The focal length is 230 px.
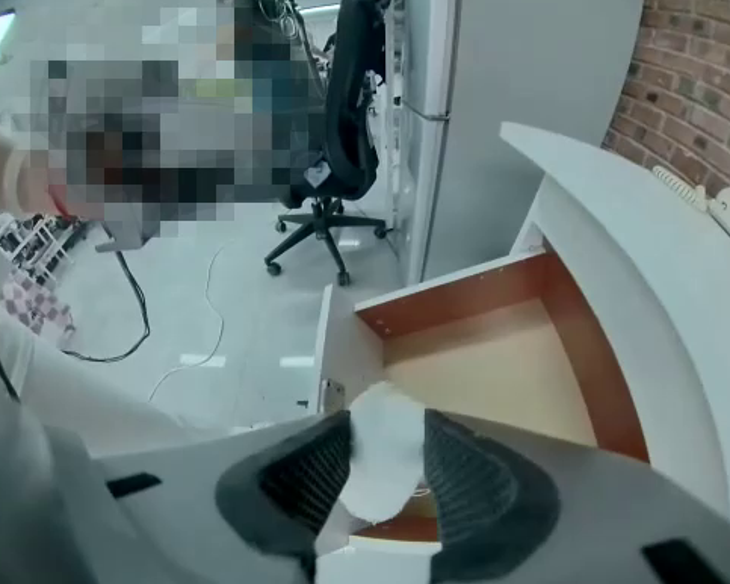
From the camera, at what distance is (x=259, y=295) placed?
1.04 metres

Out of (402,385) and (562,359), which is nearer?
(562,359)

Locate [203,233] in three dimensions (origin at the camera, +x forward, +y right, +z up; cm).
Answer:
(149.3, -118.4, 43.0)

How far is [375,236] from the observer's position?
124.5 centimetres

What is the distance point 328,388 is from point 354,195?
80.4cm

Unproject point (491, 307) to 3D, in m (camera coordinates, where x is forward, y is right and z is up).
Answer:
(0.319, 0.194, -0.023)

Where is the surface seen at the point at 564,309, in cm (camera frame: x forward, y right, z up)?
(22.5, 24.8, -1.9)

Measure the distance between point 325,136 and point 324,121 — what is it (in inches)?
1.88

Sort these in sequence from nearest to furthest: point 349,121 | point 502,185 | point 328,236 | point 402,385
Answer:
point 402,385, point 502,185, point 349,121, point 328,236

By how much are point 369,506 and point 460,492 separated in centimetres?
7.1

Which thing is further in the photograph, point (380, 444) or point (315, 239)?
point (315, 239)

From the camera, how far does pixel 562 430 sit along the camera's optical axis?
18.7 centimetres

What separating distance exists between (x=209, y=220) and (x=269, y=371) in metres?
1.46

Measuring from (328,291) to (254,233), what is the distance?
4.313ft

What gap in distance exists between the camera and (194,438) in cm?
66.0

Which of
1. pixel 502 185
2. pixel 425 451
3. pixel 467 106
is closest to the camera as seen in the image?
pixel 425 451

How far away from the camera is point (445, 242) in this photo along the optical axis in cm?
71.3

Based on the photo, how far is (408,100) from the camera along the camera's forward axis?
56.8 centimetres

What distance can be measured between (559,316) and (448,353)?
169 mm

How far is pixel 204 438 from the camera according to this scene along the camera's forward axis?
65.8 cm

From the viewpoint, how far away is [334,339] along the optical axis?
271mm

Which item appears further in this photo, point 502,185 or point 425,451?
point 502,185

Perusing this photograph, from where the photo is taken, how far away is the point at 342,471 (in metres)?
0.10
